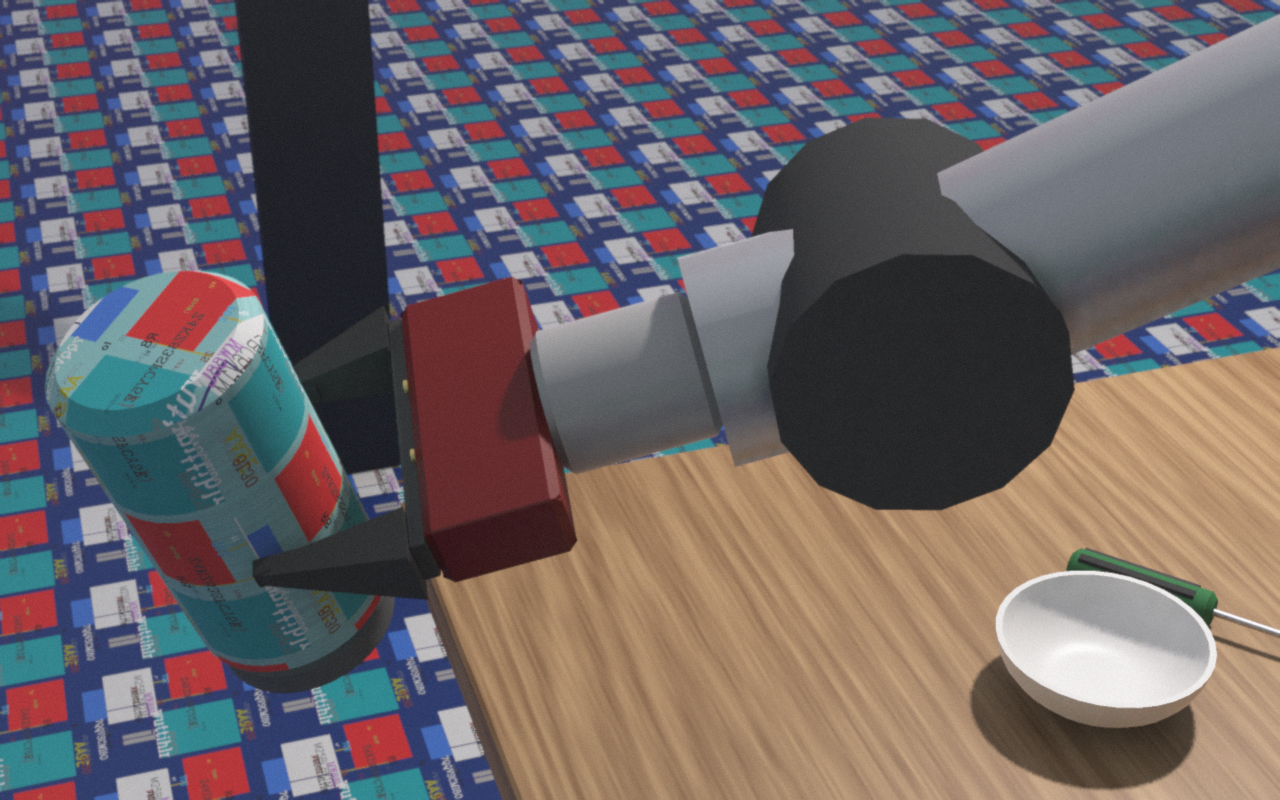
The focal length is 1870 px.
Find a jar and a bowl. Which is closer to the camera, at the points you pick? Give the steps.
Jar: at (216, 469), depth ~ 59.6 cm
Bowl: at (1104, 648), depth ~ 92.2 cm
Comparison: 59.6 < 92.2
Closer to the camera: jar
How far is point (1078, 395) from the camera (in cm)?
113.4
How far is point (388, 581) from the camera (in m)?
0.611
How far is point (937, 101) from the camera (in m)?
3.362
